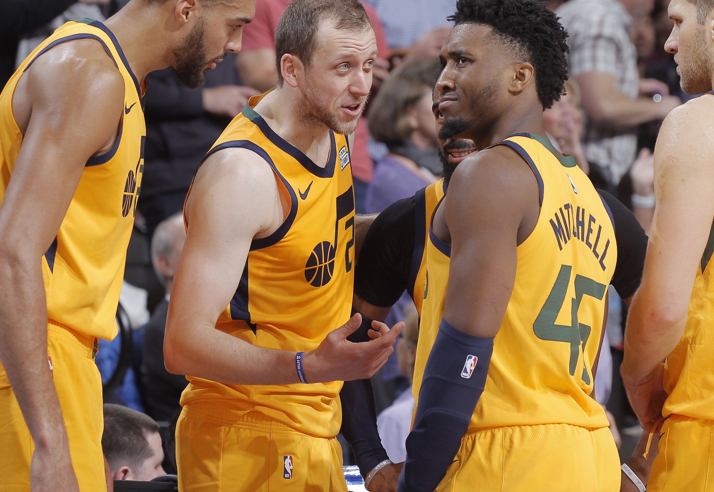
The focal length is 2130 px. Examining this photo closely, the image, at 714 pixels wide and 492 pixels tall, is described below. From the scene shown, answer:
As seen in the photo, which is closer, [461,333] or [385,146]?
[461,333]

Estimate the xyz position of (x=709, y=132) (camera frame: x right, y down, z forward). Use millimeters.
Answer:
(882, -285, 5348)

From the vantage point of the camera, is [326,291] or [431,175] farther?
[431,175]

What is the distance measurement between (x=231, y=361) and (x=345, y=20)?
134 centimetres

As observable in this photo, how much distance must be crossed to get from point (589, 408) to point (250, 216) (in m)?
1.14

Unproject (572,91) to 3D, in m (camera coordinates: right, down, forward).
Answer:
(1.27, -0.91, 12.60)

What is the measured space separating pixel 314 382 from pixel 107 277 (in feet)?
2.07

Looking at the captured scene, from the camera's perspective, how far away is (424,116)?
1196 cm

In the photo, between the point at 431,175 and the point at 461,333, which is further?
the point at 431,175

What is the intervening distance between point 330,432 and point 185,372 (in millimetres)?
658

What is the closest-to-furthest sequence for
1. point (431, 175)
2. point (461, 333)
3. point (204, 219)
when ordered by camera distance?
point (461, 333) → point (204, 219) → point (431, 175)

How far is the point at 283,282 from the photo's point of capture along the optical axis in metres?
6.15

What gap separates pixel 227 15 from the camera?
596 cm

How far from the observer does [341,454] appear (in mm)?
6439

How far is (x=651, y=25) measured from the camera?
58.0ft

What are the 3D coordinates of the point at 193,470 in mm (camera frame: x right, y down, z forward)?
(-470, 645, 6119)

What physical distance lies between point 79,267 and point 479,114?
1.11 metres

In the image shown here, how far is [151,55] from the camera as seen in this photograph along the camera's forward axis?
578 centimetres

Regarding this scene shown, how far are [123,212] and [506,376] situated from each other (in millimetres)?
1135

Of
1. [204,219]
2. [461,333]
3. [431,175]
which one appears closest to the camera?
[461,333]

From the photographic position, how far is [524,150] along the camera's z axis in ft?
16.7

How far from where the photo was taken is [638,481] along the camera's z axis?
20.7ft

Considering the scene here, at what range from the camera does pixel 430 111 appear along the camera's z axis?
466 inches
